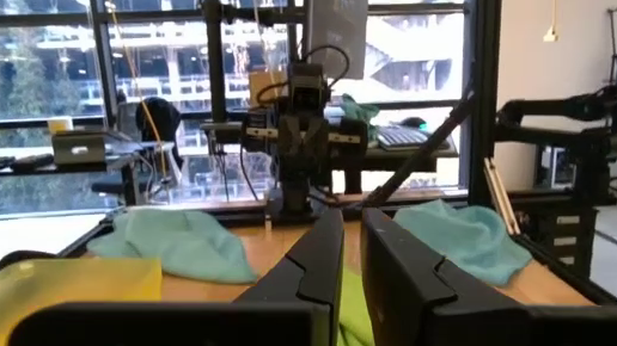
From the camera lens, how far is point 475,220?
22.54 inches

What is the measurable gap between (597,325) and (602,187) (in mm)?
924

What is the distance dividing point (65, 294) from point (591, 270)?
935 mm

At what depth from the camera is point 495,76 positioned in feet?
2.32

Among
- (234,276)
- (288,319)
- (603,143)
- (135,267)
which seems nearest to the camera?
(288,319)

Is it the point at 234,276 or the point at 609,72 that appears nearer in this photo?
the point at 234,276

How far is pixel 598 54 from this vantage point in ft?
10.08

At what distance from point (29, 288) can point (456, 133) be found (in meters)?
0.77

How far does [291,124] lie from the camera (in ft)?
1.87

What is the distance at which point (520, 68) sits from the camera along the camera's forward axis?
3.09 meters

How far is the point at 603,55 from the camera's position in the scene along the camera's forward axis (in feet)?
10.09

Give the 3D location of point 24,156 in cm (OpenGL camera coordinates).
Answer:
(-142.8, 8.2, -196.2)

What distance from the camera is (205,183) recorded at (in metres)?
3.25

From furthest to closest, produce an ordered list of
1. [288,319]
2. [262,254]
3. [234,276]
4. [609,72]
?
1. [609,72]
2. [262,254]
3. [234,276]
4. [288,319]

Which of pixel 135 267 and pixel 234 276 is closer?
pixel 135 267

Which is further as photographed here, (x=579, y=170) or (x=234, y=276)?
(x=579, y=170)

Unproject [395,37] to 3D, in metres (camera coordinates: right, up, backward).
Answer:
(0.781, 1.224, -3.430)

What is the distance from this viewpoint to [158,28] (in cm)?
320.3

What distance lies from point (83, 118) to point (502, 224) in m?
3.60

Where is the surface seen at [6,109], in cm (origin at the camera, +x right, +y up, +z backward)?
(-253.8, 53.9, -326.9)

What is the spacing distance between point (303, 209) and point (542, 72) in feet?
10.43

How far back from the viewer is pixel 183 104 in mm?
3333

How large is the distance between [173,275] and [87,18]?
3.36 meters
